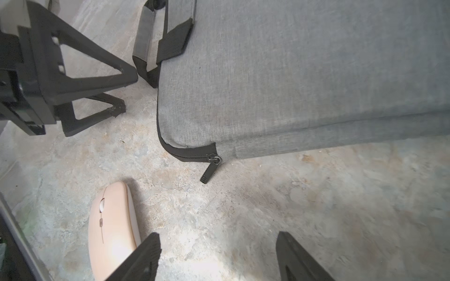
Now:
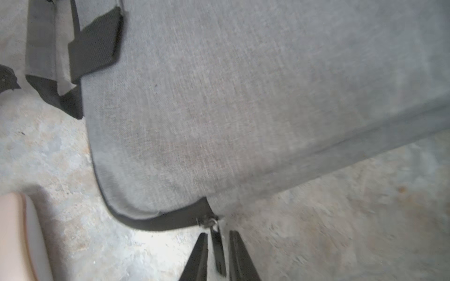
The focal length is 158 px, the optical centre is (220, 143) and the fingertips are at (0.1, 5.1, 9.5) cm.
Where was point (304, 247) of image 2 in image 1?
[347, 249]
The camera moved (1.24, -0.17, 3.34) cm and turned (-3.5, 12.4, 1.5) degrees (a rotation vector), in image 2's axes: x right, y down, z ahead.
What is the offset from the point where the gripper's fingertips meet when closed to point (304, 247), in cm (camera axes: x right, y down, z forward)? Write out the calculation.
Match in image 1: (347, 249)
Lens distortion: small
Corrected for the turn = (347, 249) rotated by (3.5, -12.4, -1.5) degrees = (297, 221)
Shift in y = 221 - 247 = -26 px
Pixels from centre = 221 - 143 = 78 px
Depth = (focal length * move down - pixels from centre * move ahead) / shift = (158 * (-0.17) - 78 * 3.34) / (-26) = (-26.86 - 260.52) / (-26) = -287.38 / (-26) = 11.1 cm
Right of the camera: about 5.9 cm
Down from the camera: about 6.8 cm
Offset = (right, down, depth) - fingertips = (5.9, 6.8, 11.1) - (0.1, 5.1, 9.5) = (5.8, 1.7, 1.6) cm
Between the fingers? no
